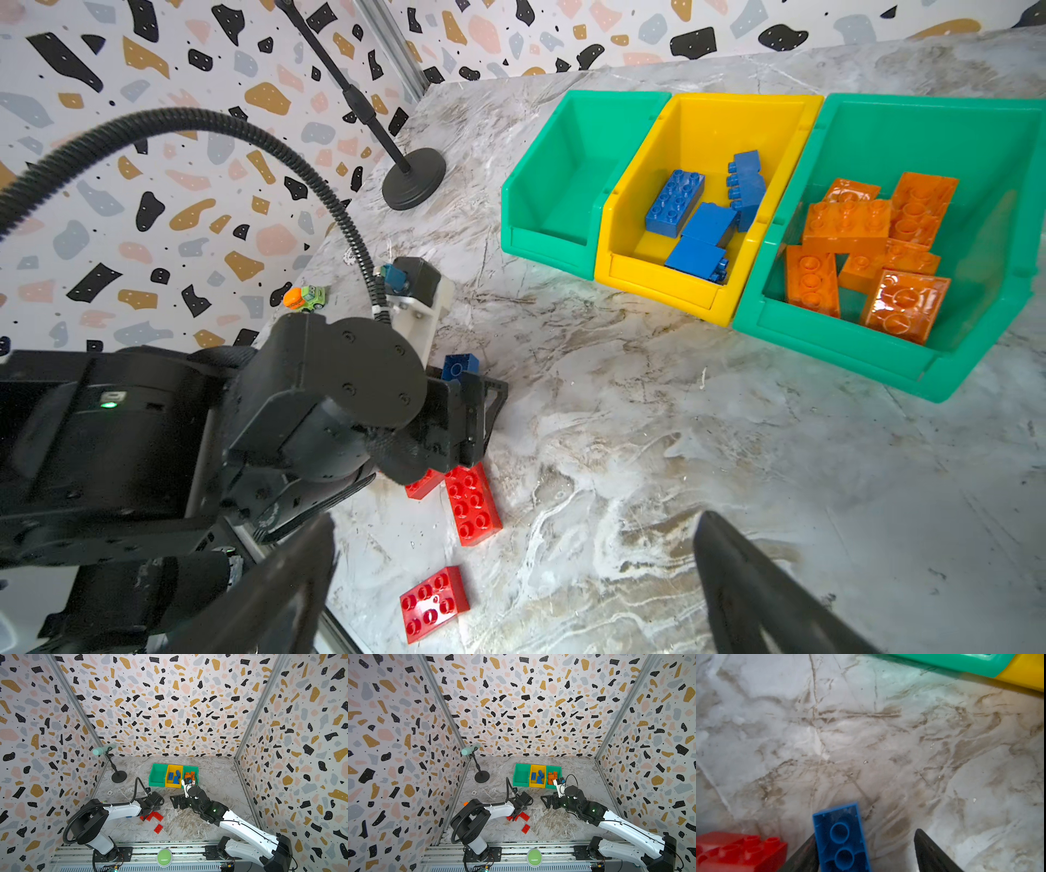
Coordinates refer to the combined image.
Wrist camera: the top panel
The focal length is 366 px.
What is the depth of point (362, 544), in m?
0.355
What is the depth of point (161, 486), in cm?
15.3
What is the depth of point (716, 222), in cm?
31.9
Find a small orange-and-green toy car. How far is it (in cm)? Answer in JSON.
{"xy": [306, 296], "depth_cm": 53.1}
